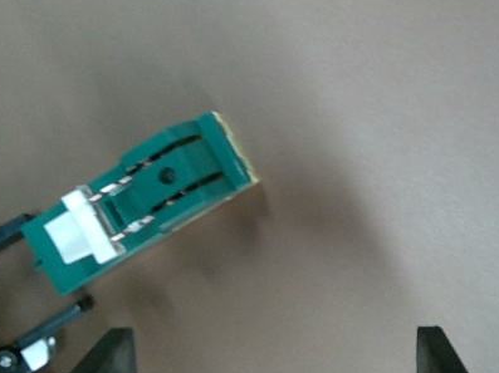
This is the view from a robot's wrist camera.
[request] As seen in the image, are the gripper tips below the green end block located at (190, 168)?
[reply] Yes.
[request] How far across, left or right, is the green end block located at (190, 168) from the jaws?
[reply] The left/right displacement of the green end block relative to the tool tip is 43 mm left.
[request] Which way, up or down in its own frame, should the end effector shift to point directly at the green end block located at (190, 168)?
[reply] For pointing at the green end block located at (190, 168), the required vertical shift in the gripper frame is up.
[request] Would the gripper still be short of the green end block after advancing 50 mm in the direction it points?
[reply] Yes.
